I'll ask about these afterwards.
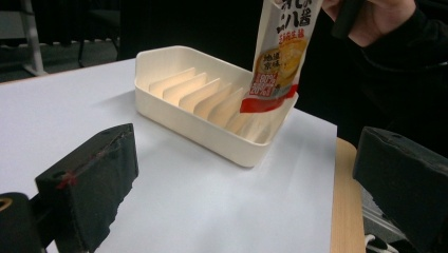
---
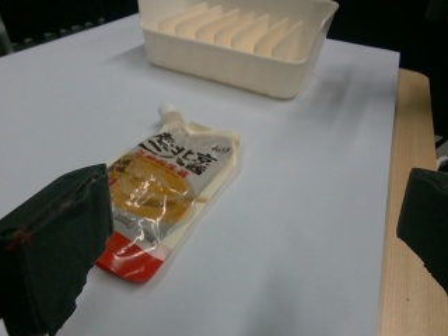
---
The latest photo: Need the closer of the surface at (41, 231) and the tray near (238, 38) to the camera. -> the surface at (41, 231)
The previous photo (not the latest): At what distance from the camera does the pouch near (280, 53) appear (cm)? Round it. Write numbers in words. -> twenty-five centimetres
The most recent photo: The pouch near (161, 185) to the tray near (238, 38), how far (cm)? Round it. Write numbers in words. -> twenty-two centimetres
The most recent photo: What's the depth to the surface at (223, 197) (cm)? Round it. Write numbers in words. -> twenty-three centimetres
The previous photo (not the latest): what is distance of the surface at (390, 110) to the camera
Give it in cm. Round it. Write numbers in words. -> thirty-five centimetres
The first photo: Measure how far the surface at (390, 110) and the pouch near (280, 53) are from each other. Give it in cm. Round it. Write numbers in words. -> twenty-three centimetres
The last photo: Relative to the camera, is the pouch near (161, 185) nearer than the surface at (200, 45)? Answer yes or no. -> yes
